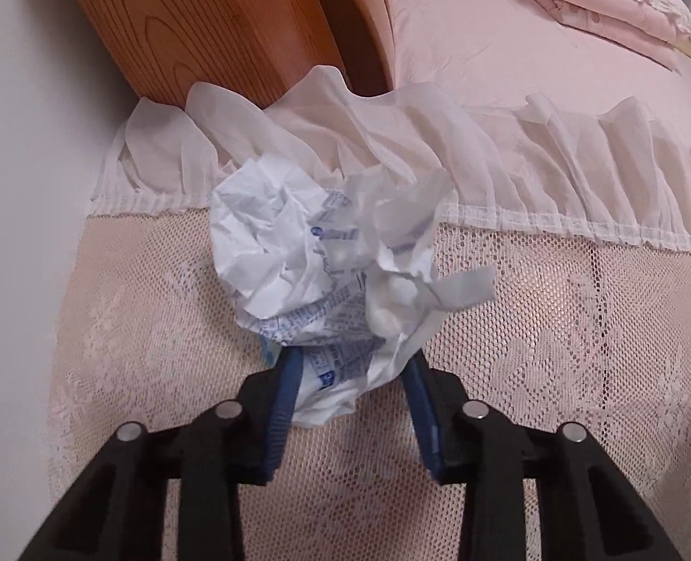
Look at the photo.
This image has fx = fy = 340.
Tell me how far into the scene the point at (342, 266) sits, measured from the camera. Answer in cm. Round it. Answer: 10
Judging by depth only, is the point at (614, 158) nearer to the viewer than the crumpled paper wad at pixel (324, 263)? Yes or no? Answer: No.
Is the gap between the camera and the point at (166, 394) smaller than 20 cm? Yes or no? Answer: Yes.
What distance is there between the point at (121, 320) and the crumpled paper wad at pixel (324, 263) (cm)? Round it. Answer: 12
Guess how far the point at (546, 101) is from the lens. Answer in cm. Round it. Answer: 15
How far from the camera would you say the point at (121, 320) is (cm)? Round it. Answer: 14
